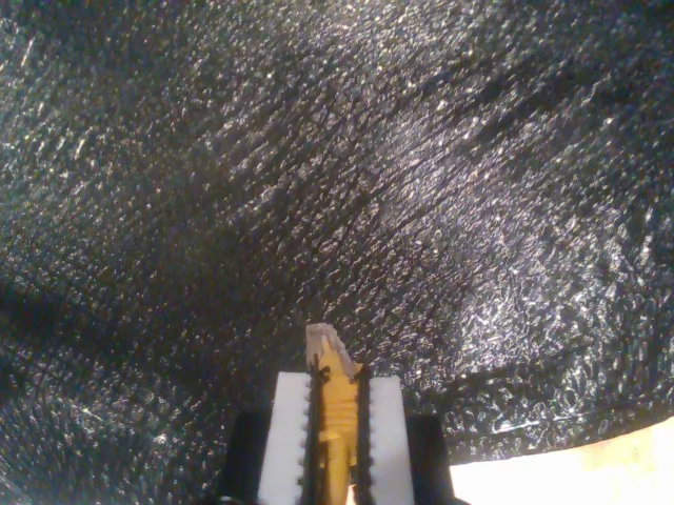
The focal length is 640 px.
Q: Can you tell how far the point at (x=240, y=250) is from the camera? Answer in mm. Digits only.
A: 310
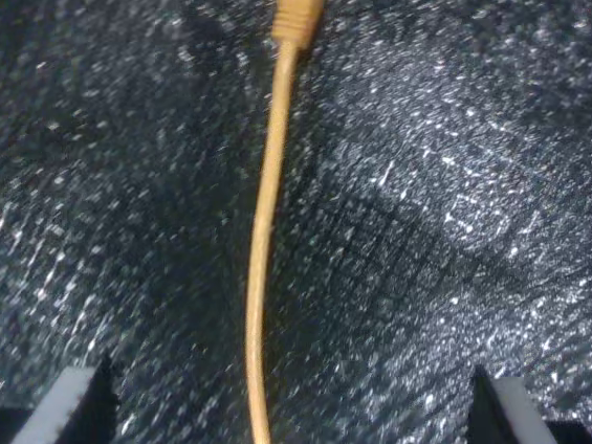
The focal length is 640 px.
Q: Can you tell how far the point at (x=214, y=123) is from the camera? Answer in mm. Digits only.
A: 231
